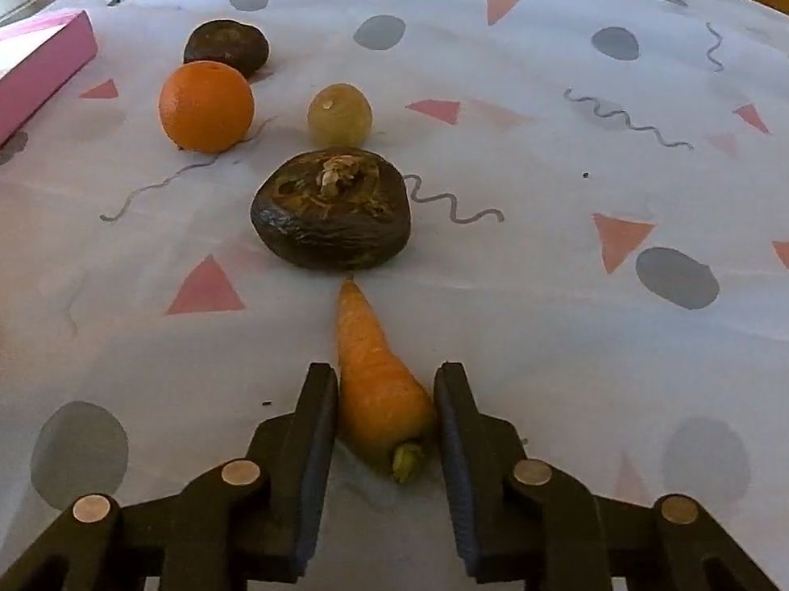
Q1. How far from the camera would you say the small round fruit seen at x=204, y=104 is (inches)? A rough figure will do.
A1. Approximately 7in.

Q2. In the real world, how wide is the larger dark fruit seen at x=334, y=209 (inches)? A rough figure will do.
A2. Approximately 2in.

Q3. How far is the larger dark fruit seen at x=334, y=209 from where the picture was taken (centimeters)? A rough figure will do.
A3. Approximately 14cm.

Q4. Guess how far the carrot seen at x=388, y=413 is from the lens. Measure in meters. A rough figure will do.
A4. Approximately 0.10m.

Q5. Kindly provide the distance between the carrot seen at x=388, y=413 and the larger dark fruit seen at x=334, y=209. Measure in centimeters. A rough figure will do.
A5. Approximately 6cm.

